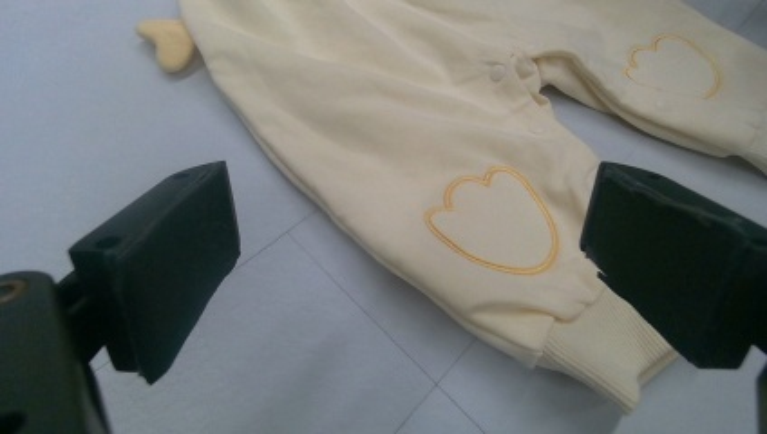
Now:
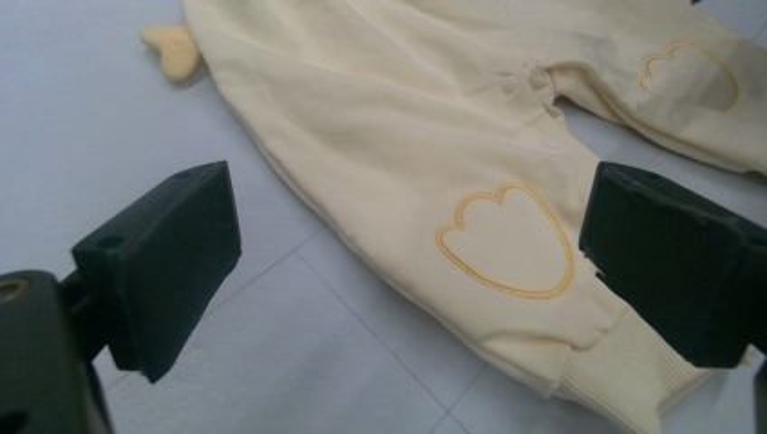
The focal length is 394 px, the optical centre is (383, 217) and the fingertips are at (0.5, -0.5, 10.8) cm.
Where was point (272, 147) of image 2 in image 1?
[265, 134]
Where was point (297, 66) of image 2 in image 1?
[290, 56]
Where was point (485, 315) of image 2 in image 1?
[472, 290]
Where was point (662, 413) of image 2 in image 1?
[643, 382]
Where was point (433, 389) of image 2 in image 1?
[421, 362]
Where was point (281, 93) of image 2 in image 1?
[274, 82]
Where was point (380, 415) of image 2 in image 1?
[370, 387]
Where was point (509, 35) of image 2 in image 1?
[496, 26]
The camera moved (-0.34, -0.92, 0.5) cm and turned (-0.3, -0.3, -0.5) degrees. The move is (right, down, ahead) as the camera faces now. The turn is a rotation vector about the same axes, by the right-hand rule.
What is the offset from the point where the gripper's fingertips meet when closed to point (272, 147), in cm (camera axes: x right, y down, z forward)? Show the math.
Match in image 1: (265, 134)
Lens distortion: small
Corrected for the turn = (265, 134) rotated by (0.3, 0.3, 0.5) degrees = (268, 131)
Shift in y = 131 - 147 = -16 px
Pixels from centre = 131 - 217 = -86 px
Depth = (focal length * move down - pixels from centre * move ahead) / shift = (394 * (-0.92) - (-86) * 0.5) / (-16) = (-362.48 - (-43)) / (-16) = -319.48 / (-16) = 20.0 cm
Right of the camera = (x - centre x) * depth / focal length = (272 - 383) * 20.0 / 394 = -5.6 cm
Down from the camera = (y - centre y) * depth / focal length = (147 - 217) * 20.0 / 394 = -3.6 cm
Offset = (right, down, depth) - fingertips = (-5.6, -3.6, 20.0) - (0.5, -0.5, 10.8) = (-6.1, -3.1, 9.2) cm
Would the fingertips close on that exact spot? no
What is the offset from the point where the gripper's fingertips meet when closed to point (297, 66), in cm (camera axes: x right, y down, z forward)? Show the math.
Match in image 1: (290, 56)
Lens distortion: small
Corrected for the turn = (290, 56) rotated by (0.3, 0.3, 0.5) degrees = (293, 53)
Shift in y = 53 - 66 = -13 px
Pixels from centre = 53 - 217 = -164 px
Depth = (focal length * move down - pixels from centre * move ahead) / shift = (394 * (-0.92) - (-164) * 0.5) / (-13) = (-362.48 - (-82)) / (-13) = -280.48 / (-13) = 21.6 cm
Right of the camera = (x - centre x) * depth / focal length = (297 - 383) * 21.6 / 394 = -4.7 cm
Down from the camera = (y - centre y) * depth / focal length = (66 - 217) * 21.6 / 394 = -8.3 cm
Offset = (right, down, depth) - fingertips = (-4.7, -8.3, 21.6) - (0.5, -0.5, 10.8) = (-5.2, -7.8, 10.8) cm
Would the fingertips close on that exact spot? no
